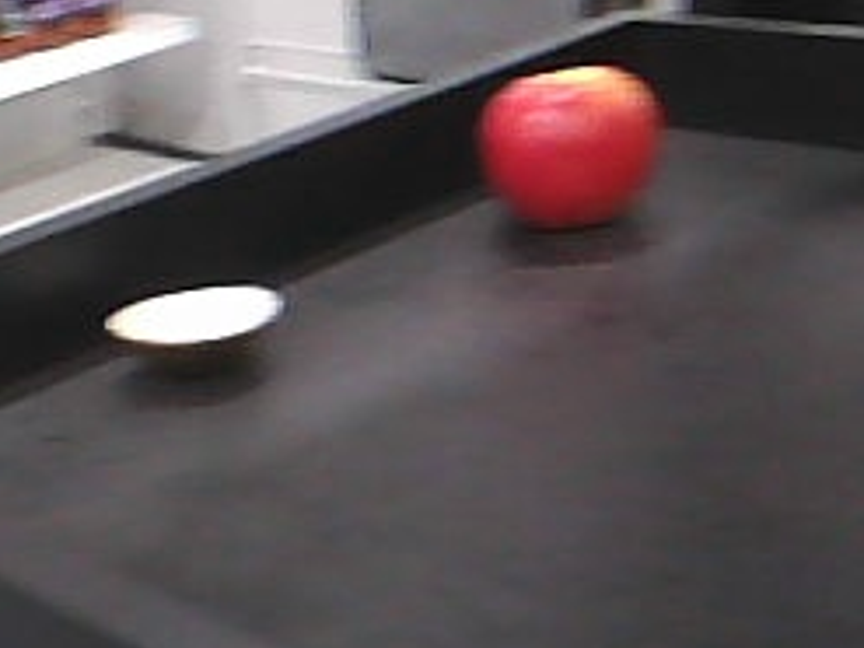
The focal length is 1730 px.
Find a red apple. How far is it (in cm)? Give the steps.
Position in the image: (568, 134)
Edges: (485, 162), (658, 133)
Apparent size = sqrt((658 - 485)^2 + (162 - 133)^2) = 175 px
Physical size ≈ 9.8 cm
Distance = focal length * physical size / apparent size = 1730 * 9.8 / 175 = 96.9 cm
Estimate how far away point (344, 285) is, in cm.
97.2
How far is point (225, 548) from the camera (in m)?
0.711
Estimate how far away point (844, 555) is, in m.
0.653
